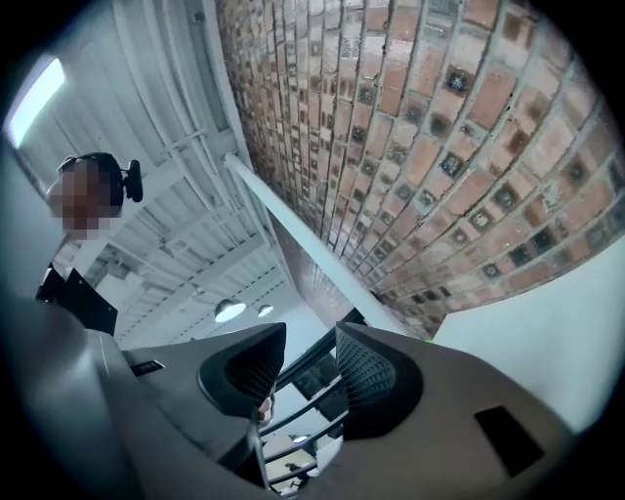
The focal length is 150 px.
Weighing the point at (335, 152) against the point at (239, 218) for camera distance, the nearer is the point at (335, 152).
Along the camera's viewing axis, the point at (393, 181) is 0.36m out.
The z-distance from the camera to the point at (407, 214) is 0.38m.
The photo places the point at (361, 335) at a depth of 0.08m.
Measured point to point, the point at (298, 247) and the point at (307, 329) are 4.21m apart.
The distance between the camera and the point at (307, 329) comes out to 4.79m.
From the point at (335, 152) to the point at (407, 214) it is 0.32m.
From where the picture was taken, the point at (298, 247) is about 1.65m away.
